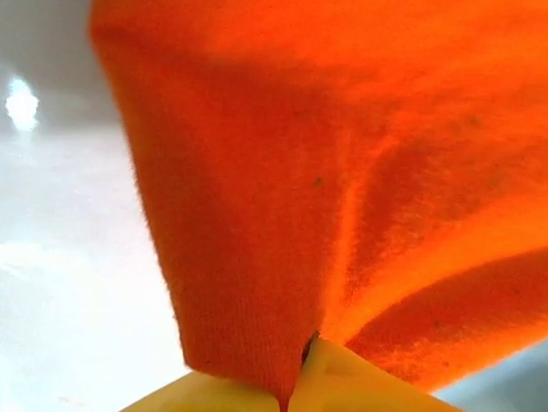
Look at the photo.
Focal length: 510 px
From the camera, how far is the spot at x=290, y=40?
Somewhere near 10.7 cm.
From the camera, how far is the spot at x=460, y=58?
Somewhere near 13.0 cm.
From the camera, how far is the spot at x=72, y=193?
Somewhere near 11.2 cm.
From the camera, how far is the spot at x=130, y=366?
Somewhere near 17.0 cm.
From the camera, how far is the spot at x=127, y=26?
Somewhere near 9.0 cm.
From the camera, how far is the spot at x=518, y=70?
Somewhere near 14.0 cm.
